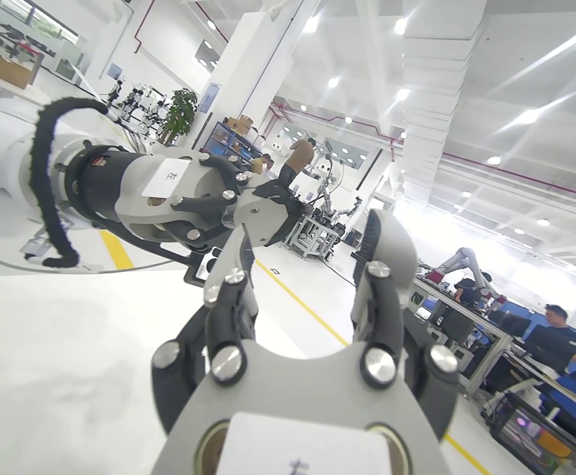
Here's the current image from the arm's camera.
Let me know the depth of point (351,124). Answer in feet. About 21.4 ft.
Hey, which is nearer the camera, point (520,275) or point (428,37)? Point (428,37).
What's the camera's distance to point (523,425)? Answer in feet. About 6.3 ft.
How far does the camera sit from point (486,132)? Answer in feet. About 14.3 ft.
